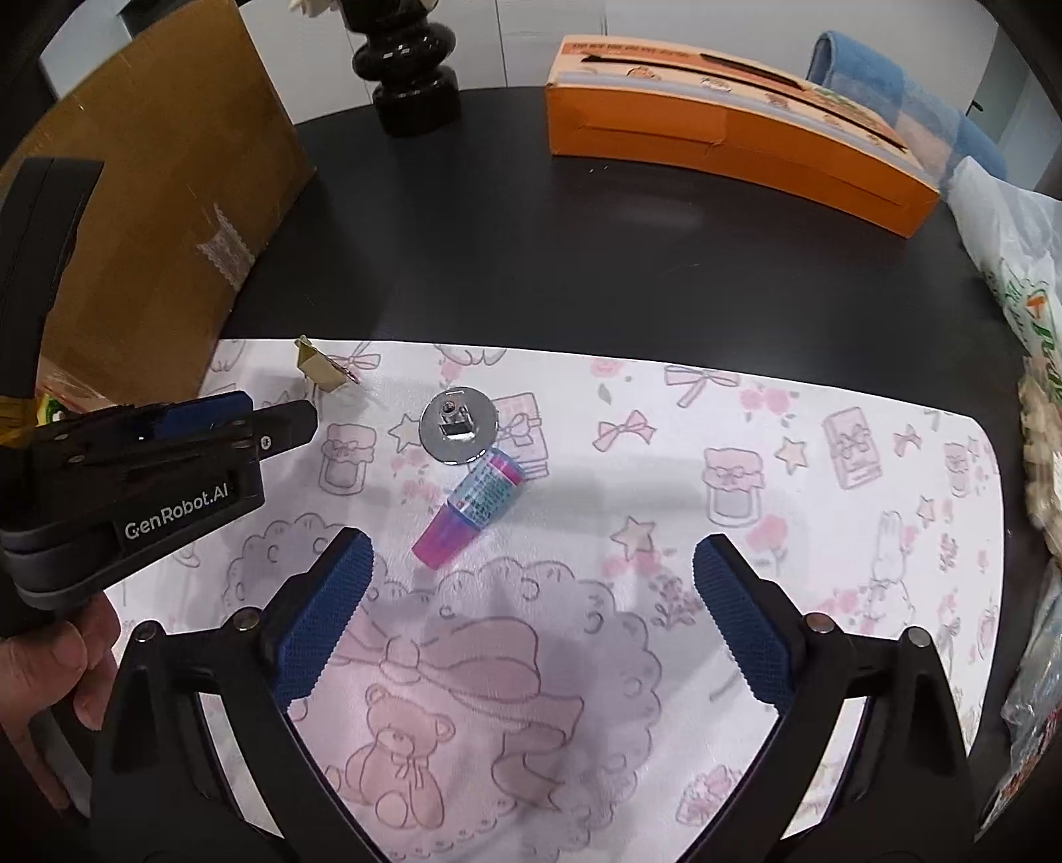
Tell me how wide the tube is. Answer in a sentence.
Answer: To fit around the tube, the fingers should spread 20 mm.
